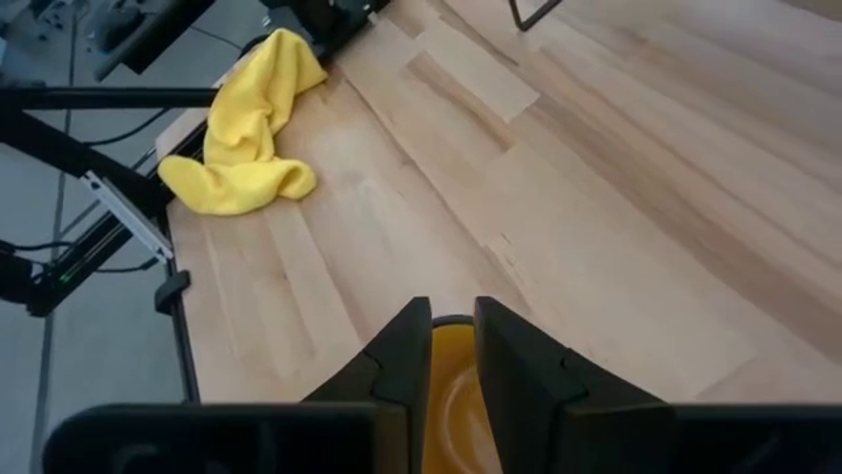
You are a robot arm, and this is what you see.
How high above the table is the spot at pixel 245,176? approx. 27 millimeters
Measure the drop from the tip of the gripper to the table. approx. 230 millimeters
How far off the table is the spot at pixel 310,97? approx. 0 millimeters
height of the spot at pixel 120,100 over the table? approx. 138 millimeters
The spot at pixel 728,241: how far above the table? approx. 0 millimeters
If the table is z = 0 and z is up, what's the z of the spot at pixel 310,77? approx. 17 millimeters
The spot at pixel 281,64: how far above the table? approx. 57 millimeters
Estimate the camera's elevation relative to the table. approx. 329 millimeters
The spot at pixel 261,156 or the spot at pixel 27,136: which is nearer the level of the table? the spot at pixel 261,156
